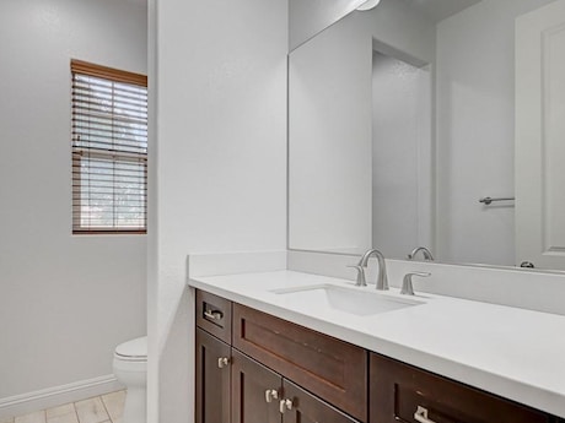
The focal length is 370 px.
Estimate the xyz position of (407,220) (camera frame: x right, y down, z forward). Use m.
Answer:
(0.52, 0.04, 1.56)

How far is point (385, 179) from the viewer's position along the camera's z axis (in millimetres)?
1670

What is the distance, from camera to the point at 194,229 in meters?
1.68

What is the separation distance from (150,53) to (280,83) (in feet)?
2.30

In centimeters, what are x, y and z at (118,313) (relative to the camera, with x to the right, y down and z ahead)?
(-115, 71, 247)

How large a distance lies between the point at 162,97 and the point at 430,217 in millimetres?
1227

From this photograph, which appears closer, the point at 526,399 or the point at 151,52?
the point at 526,399

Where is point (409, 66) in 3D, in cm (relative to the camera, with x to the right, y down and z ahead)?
(52, -59, 156)

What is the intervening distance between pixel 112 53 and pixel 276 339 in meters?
2.34

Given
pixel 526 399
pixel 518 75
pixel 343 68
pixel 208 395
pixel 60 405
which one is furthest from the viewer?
pixel 60 405

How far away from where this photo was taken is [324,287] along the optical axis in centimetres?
158

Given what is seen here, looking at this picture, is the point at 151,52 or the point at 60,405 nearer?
the point at 151,52

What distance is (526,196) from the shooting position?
1210mm

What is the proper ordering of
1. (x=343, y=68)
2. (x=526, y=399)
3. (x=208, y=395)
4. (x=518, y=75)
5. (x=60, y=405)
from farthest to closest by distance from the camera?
(x=60, y=405)
(x=343, y=68)
(x=208, y=395)
(x=518, y=75)
(x=526, y=399)

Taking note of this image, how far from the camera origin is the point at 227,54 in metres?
1.83

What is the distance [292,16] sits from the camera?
206cm

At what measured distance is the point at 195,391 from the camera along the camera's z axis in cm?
162

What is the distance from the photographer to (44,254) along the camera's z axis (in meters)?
2.22

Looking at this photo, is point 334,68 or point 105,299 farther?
point 105,299

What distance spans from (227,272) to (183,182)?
48 centimetres

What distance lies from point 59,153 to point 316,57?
5.52 ft

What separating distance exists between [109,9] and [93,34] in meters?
0.23

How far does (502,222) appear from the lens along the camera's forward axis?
1.25 meters
